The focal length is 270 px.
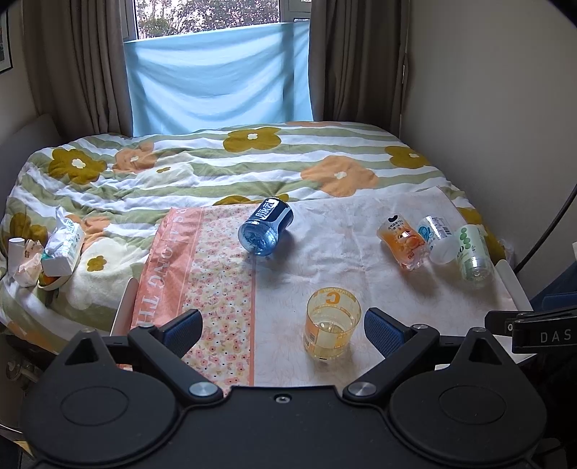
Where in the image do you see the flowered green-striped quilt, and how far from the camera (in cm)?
[202, 170], 99.3 cm

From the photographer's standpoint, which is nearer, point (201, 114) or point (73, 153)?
point (73, 153)

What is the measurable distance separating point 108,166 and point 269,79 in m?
1.033

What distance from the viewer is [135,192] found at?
93.3 cm

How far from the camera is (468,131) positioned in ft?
2.873

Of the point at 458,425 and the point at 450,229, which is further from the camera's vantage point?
the point at 450,229

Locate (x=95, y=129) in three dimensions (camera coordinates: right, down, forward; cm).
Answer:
(-111.5, -71.6, 119.1)

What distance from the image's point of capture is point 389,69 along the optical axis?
120.0 cm

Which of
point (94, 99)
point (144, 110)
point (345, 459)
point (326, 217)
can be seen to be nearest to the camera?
point (345, 459)

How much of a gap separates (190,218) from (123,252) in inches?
14.12

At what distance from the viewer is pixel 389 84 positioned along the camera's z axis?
126.2cm

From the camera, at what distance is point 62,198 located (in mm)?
814

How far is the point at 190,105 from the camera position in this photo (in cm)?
140.0

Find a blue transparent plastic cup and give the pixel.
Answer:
(266, 226)

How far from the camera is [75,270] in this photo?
0.624 meters

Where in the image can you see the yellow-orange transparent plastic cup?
(333,324)

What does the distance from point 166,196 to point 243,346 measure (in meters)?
0.754

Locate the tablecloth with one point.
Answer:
[213, 274]

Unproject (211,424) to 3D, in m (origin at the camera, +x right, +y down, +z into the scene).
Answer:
(-0.016, 0.038, 0.049)

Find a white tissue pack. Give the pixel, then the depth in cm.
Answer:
[63,245], 57.3 cm

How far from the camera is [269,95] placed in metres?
1.447

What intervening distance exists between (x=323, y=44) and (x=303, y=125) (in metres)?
0.508
